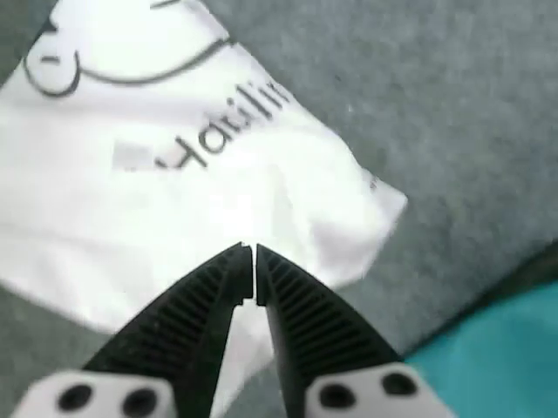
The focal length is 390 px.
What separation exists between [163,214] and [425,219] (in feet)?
0.443

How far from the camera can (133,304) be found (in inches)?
8.34

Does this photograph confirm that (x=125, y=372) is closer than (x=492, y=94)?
Yes

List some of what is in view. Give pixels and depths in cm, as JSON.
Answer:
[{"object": "white shirt", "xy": [175, 174], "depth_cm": 19.2}, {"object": "teal shirt", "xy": [514, 349], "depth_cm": 19.9}]

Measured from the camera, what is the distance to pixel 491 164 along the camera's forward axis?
203 mm

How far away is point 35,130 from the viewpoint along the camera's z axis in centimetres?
18.1

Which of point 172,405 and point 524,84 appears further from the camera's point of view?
point 524,84

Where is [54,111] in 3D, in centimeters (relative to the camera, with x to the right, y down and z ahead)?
(-9.8, -4.1, 17.8)

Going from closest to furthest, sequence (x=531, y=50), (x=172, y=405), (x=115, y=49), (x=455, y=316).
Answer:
(x=172, y=405), (x=115, y=49), (x=531, y=50), (x=455, y=316)

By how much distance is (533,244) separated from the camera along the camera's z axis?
21.6 centimetres

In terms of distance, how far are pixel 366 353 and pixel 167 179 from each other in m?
0.136

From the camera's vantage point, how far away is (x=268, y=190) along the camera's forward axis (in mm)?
193

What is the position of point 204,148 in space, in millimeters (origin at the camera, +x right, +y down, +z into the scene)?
(-33, -26, 188)

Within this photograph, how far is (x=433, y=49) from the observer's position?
0.187 m

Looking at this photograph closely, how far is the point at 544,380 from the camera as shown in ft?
0.667

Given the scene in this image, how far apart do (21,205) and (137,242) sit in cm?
5.7

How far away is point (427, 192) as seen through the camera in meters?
0.205

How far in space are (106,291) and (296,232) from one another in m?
0.105
